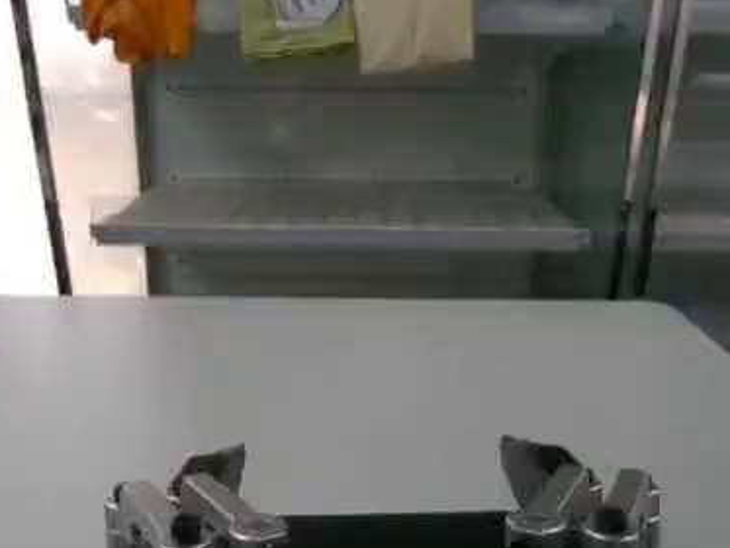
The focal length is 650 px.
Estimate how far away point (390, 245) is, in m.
1.17
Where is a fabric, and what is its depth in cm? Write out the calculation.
Pixel: (413, 0)
Edges: (356, 22), (471, 14)
Size in the image = sqrt((471 - 356)^2 + (22 - 14)^2) = 115 px
True size: about 18.7 cm
Distance from the camera = focal length * true size / size in the image = 650 * 18.7 / 115 = 105.7 cm
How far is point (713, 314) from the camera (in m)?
1.57
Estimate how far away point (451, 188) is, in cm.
146.1
